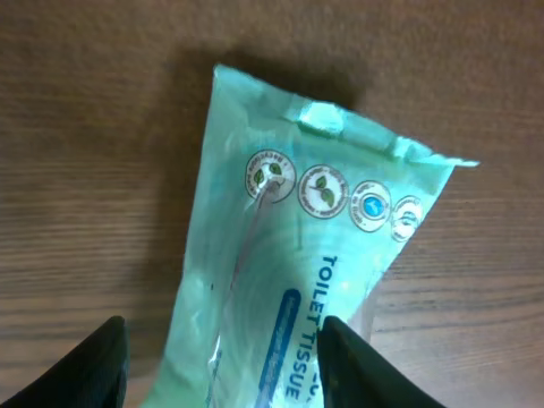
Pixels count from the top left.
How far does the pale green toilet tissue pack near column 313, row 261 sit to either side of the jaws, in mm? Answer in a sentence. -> The lateral offset of the pale green toilet tissue pack near column 313, row 261 from the gripper fingertips is 25 millimetres to the right.
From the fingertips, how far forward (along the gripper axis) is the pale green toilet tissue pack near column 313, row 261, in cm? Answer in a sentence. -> The along-axis distance from the fingertips to the pale green toilet tissue pack near column 313, row 261 works out to 0.9 centimetres.
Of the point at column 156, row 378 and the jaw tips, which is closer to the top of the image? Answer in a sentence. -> The jaw tips are closer to the top edge than the point at column 156, row 378.
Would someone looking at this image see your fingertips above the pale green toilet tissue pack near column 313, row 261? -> No.
